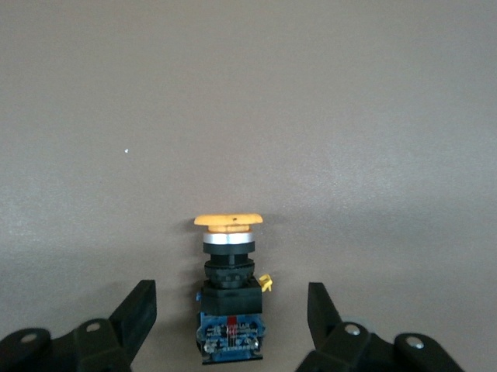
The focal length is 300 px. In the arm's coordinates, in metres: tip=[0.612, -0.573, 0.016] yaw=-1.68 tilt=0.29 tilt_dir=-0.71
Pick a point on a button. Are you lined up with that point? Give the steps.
Button: at (229, 291)
Going straight down, the gripper lands at: (232, 302)
Offset right in the picture: about -0.002 m
Offset up in the picture: about 0.008 m
Picture right, in the arm's axes = (cos(yaw), sin(yaw)) = (cos(-1.68), sin(-1.68)) = (-0.109, -0.994)
Picture up, in the arm's axes = (-sin(yaw), cos(yaw)) = (0.994, -0.109)
Move = offset right * picture right + offset up * picture up = -0.002 * (-0.109, -0.994) + 0.008 * (0.994, -0.109) = (0.008, 0.001) m
Goal = tip + move = (0.612, -0.573) + (0.008, 0.001) = (0.620, -0.572) m
Length of the move = sqrt(0.008^2 + 0.001^2) = 0.008 m
Lined up (within 0.02 m)? 0.008 < 0.02, so yes
